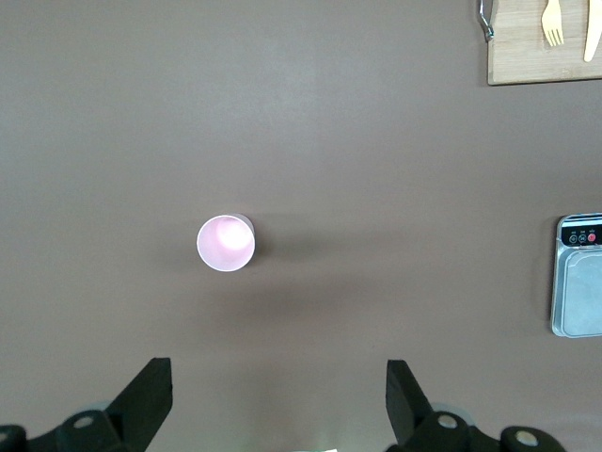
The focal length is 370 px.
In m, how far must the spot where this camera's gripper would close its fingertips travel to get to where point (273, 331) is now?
0.444

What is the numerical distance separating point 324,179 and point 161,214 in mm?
252

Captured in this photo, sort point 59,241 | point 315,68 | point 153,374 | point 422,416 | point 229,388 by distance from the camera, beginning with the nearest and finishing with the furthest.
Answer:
point 422,416 → point 153,374 → point 315,68 → point 59,241 → point 229,388

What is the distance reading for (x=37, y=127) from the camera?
0.520m

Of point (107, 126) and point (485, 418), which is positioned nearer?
point (107, 126)

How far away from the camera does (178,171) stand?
21.23 inches

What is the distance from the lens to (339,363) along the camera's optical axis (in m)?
0.608

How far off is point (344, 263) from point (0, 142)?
21.09 inches

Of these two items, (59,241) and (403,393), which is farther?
(59,241)

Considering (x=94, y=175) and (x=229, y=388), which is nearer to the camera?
(x=94, y=175)

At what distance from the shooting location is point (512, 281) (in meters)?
0.589

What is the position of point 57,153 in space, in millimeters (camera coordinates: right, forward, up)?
(-360, 528, 111)

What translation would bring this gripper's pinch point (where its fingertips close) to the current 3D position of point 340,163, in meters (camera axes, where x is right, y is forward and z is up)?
(0.066, 0.380, 0.162)

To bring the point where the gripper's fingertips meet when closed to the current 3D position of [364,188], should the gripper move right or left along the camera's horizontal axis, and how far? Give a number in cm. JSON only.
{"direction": "right", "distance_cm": 10.2}

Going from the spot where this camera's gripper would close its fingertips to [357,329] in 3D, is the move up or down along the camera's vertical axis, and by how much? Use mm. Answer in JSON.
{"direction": "down", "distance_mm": 100}

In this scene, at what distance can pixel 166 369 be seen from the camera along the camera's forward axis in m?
0.145

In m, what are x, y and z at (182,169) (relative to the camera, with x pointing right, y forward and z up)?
(-0.179, 0.539, 0.090)

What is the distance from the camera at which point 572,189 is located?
56.3 centimetres

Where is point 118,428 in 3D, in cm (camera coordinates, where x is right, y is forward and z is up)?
(-5.7, 11.1, -6.1)

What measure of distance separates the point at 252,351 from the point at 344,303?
0.171 meters

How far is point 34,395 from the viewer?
602mm

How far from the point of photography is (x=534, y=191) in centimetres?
56.2

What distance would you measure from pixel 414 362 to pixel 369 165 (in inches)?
13.30

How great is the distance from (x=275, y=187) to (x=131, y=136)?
0.221 meters

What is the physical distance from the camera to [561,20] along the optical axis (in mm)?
507

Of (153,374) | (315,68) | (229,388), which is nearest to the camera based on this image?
(153,374)

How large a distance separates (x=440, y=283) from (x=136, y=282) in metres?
0.483
